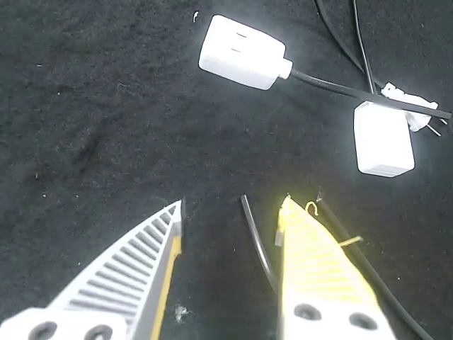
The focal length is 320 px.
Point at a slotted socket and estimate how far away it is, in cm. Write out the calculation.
Pixel: (241, 54)
Edges: (204, 39), (290, 72)
Apparent span = √((290 - 204)² + (72 - 39)²) = 92 px
True span ≈ 5.7 cm
Depth = focal length × true span / apparent span = 320 × 5.7 / 92 = 19.8 cm
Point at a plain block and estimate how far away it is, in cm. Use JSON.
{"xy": [382, 138], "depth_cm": 20.3}
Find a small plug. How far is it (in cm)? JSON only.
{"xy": [415, 116], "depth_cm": 22.7}
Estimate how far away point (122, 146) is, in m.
0.183
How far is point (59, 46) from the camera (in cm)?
19.3
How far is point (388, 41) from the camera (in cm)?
25.7
